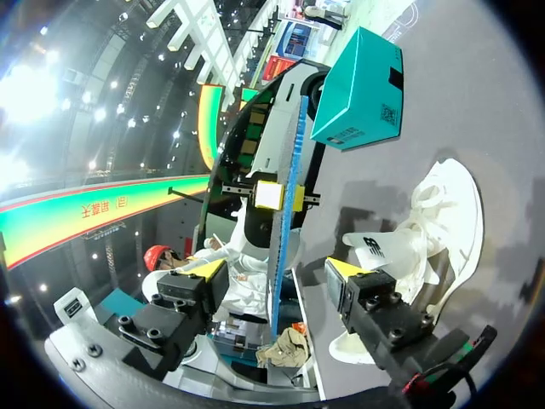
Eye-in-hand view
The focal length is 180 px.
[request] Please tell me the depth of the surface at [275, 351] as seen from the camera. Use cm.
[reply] Close to 139.9 centimetres.
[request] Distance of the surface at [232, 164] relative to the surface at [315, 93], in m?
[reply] About 1.721 metres, straight-line.
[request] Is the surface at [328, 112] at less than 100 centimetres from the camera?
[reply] Yes.
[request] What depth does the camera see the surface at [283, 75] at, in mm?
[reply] I'd estimate 2434 millimetres.
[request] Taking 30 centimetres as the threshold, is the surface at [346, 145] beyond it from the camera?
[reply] Yes.
